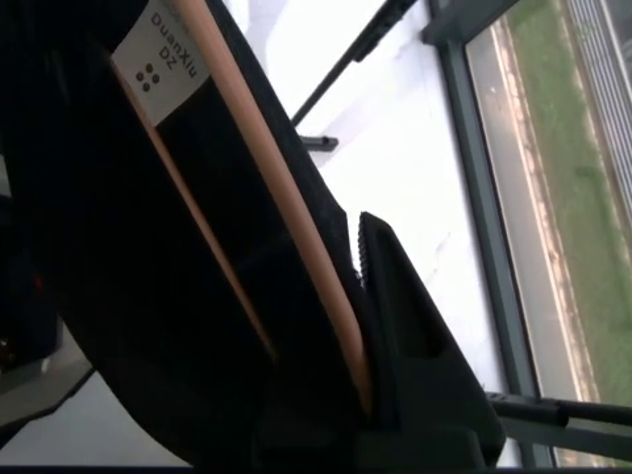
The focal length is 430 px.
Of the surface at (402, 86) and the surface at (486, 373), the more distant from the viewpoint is the surface at (402, 86).
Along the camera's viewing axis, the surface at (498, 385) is 36.6 inches out.
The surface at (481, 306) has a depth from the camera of 37.4 inches.
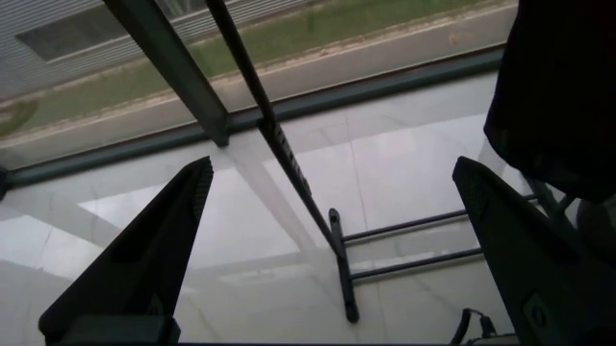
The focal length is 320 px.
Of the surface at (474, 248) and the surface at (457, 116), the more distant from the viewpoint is the surface at (457, 116).
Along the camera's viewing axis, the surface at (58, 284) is 57.3 inches out.
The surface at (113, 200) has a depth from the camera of 64.8 inches.
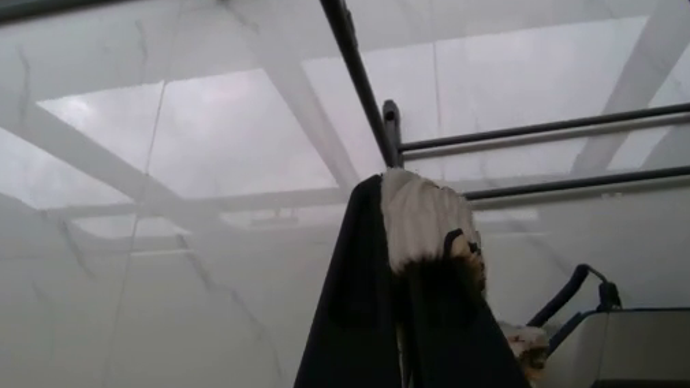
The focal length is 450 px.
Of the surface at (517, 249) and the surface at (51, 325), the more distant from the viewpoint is the surface at (51, 325).
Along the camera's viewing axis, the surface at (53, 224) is 51.6 inches out.
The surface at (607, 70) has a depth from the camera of 44.2 inches.
